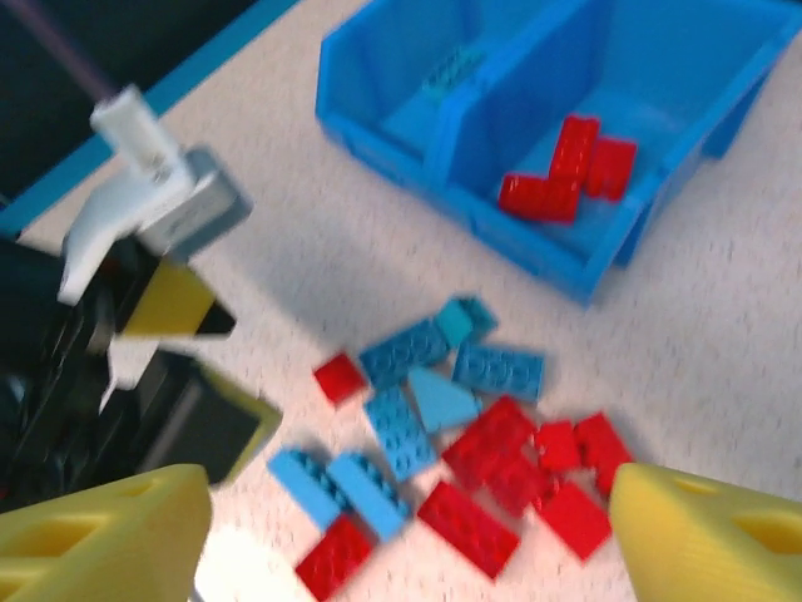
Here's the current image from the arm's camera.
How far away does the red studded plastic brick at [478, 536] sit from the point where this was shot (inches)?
12.1 inches
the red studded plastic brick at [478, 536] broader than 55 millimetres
no
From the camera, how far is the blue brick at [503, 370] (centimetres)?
35.8 centimetres
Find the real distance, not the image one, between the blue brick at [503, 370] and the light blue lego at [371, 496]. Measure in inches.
5.0 inches
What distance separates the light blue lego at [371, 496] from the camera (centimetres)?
32.6 centimetres
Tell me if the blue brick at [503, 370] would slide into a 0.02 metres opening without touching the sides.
no
